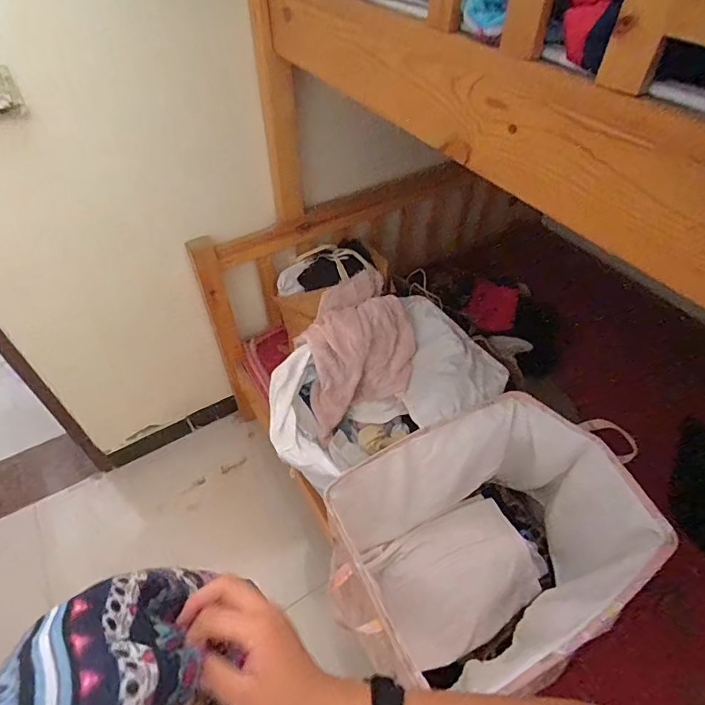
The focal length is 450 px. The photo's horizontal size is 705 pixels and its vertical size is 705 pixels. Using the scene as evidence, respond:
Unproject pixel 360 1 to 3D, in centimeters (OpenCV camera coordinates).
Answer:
(1.3, -58.9, 75.4)

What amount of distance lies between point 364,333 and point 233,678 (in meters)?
0.967

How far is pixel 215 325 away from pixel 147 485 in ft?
2.420

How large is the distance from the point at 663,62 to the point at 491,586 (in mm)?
949

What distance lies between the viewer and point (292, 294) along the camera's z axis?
4.794 ft

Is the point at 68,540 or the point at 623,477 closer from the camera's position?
the point at 623,477

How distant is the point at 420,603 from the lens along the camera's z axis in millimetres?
962

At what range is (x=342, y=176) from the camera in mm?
1362

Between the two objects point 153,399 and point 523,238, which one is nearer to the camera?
point 523,238

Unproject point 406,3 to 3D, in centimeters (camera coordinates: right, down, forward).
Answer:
(7.8, -50.8, 65.4)

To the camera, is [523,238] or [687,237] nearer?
[687,237]

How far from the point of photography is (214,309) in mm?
1517

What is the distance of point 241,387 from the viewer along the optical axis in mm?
1752

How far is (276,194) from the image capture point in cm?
141.6

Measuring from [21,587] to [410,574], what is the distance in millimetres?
1407

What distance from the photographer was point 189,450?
6.109 feet

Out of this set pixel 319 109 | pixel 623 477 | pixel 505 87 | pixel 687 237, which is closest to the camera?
pixel 687 237

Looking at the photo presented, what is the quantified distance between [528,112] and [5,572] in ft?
6.508

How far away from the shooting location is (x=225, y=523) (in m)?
1.823

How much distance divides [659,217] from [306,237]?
1.184 m

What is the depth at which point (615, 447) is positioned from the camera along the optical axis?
0.881m

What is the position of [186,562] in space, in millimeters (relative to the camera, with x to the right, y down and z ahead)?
(-648, 822, 1757)

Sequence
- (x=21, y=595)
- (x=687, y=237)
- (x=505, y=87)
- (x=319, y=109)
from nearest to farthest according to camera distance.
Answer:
1. (x=687, y=237)
2. (x=505, y=87)
3. (x=319, y=109)
4. (x=21, y=595)
